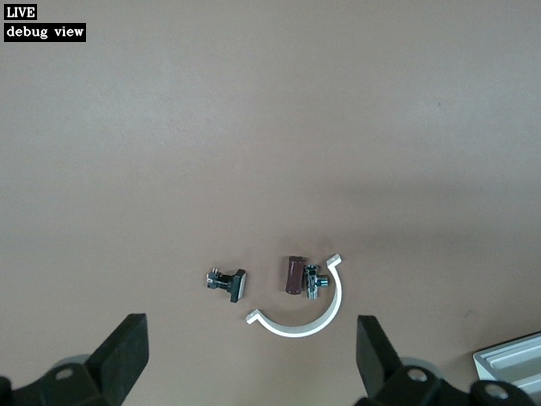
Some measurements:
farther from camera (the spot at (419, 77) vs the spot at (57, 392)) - the spot at (419, 77)
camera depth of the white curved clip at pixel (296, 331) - 25.0 inches
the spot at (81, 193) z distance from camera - 23.7 inches
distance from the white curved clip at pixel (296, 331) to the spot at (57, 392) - 22.7 inches
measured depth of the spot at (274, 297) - 25.1 inches
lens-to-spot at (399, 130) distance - 23.2 inches
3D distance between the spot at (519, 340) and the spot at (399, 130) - 17.8 inches
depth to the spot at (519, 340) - 25.5 inches
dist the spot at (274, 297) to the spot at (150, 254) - 9.1 inches
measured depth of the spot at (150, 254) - 24.5 inches
